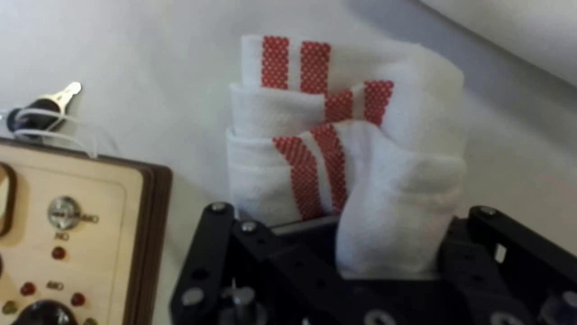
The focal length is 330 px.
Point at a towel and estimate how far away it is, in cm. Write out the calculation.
Location: (405, 131)
Edges: (227, 150), (465, 166)
Apparent size = √((465 - 227)² + (166 - 150)²) = 239 px
Real size ≈ 8.6 cm
Depth = focal length × real size / apparent size = 330 × 8.6 / 239 = 11.9 cm
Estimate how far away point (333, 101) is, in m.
0.13
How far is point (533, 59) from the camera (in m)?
0.14
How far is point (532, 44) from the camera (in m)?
0.13
